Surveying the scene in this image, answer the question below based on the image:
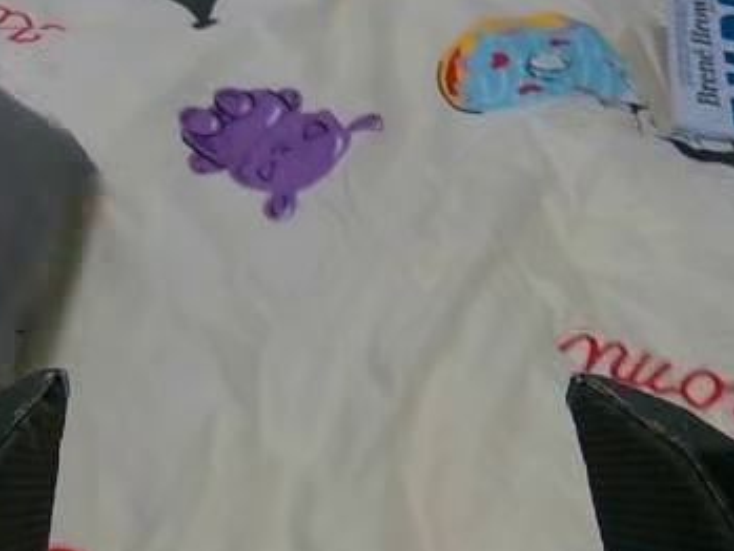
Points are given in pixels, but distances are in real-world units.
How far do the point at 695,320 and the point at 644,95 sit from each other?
0.217 meters

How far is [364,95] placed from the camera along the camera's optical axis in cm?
54.6

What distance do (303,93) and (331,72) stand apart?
32 millimetres

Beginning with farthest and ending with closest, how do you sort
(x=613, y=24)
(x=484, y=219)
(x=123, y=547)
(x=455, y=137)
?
(x=613, y=24)
(x=455, y=137)
(x=484, y=219)
(x=123, y=547)

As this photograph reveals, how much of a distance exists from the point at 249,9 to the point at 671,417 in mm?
566

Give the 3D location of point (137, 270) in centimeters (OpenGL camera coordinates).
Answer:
(-11.2, 0.3, -41.1)

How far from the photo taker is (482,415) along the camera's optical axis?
1.184 ft

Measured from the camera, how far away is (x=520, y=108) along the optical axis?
1.760 ft

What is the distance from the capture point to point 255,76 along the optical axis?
0.550 metres

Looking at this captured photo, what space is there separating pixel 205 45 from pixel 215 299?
240 mm

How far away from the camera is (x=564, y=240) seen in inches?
17.67

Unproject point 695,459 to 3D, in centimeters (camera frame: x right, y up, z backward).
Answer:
(3.2, -1.8, -9.1)

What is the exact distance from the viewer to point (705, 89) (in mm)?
557

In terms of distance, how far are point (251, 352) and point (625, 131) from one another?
26.8cm

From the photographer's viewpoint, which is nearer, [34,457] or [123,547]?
[34,457]

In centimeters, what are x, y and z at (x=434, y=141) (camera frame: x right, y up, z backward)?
(3.8, 7.7, -51.0)

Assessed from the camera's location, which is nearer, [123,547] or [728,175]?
[123,547]

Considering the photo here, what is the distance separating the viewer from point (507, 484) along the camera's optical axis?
1.109 ft

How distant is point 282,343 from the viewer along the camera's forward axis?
1.267 feet

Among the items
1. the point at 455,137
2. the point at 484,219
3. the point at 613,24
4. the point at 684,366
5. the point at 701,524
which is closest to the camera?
the point at 701,524

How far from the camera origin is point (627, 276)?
0.429 metres

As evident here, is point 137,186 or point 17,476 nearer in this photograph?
point 17,476

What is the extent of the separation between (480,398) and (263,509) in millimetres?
104
